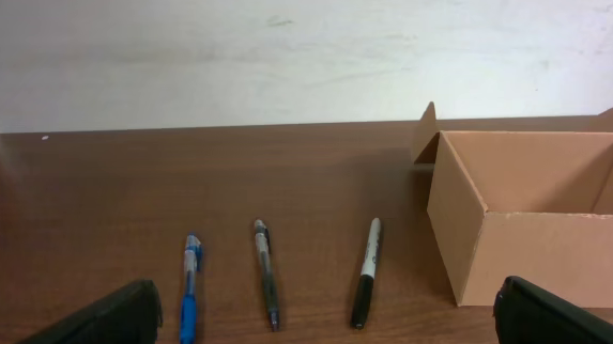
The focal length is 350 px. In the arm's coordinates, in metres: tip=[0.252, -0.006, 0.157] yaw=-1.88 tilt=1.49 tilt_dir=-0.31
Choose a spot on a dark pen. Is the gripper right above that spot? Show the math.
Dark pen: pixel (262, 236)
Where the gripper would land: below the picture
Offset right in the picture ≈ -0.074 m
Offset up in the picture ≈ 0.208 m
Picture right, in the arm's axes = (cos(yaw), sin(yaw)) = (cos(-1.88), sin(-1.88)) = (-0.304, -0.953)
Picture up, in the arm's axes = (-sin(yaw), cos(yaw)) = (0.953, -0.304)
Move = offset right × picture right + offset up × picture up = -0.074 × (-0.304, -0.953) + 0.208 × (0.953, -0.304) = (0.221, 0.007) m
Target = tip + move = (0.252, -0.006) + (0.221, 0.007) = (0.473, 0.001) m
Distance to move = √(0.221² + 0.007²) = 0.221 m
Lined up (within 0.02 m)? 0.221 ≥ 0.02, so no
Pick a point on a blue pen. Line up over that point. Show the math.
Blue pen: pixel (194, 247)
Where the gripper would land: below the picture
Offset right in the picture ≈ -0.139 m
Offset up in the picture ≈ 0.193 m
Picture right, in the arm's axes = (cos(yaw), sin(yaw)) = (cos(-1.88), sin(-1.88)) = (-0.304, -0.953)
Picture up, in the arm's axes = (-sin(yaw), cos(yaw)) = (0.953, -0.304)
Move = offset right × picture right + offset up × picture up = -0.139 × (-0.304, -0.953) + 0.193 × (0.953, -0.304) = (0.226, 0.074) m
Target = tip + move = (0.252, -0.006) + (0.226, 0.074) = (0.478, 0.068) m
Distance to move = √(0.226² + 0.074²) = 0.238 m
Lined up already (within 0.02 m)? 0.238 ≥ 0.02, so no
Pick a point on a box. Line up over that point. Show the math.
Box: pixel (552, 200)
Where the gripper would land: below the picture
Offset right in the picture ≈ 0.245 m
Offset up in the picture ≈ 0.252 m
Picture right, in the arm's axes = (cos(yaw), sin(yaw)) = (cos(-1.88), sin(-1.88)) = (-0.304, -0.953)
Picture up, in the arm's axes = (-sin(yaw), cos(yaw)) = (0.953, -0.304)
Move = offset right × picture right + offset up × picture up = 0.245 × (-0.304, -0.953) + 0.252 × (0.953, -0.304) = (0.166, -0.310) m
Target = tip + move = (0.252, -0.006) + (0.166, -0.310) = (0.418, -0.316) m
Distance to move = √(0.166² + (-0.310)²) = 0.352 m
Lined up already (within 0.02 m)? 0.352 ≥ 0.02, so no
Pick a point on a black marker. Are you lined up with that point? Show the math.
Black marker: pixel (365, 290)
Where the gripper would land: below the picture
Offset right in the picture ≈ 0.027 m
Offset up in the picture ≈ 0.141 m
Picture right, in the arm's axes = (cos(yaw), sin(yaw)) = (cos(-1.88), sin(-1.88)) = (-0.304, -0.953)
Picture up, in the arm's axes = (-sin(yaw), cos(yaw)) = (0.953, -0.304)
Move = offset right × picture right + offset up × picture up = 0.027 × (-0.304, -0.953) + 0.141 × (0.953, -0.304) = (0.126, -0.069) m
Target = tip + move = (0.252, -0.006) + (0.126, -0.069) = (0.378, -0.075) m
Distance to move = √(0.126² + (-0.069)²) = 0.144 m
Lined up (within 0.02 m)? 0.144 ≥ 0.02, so no
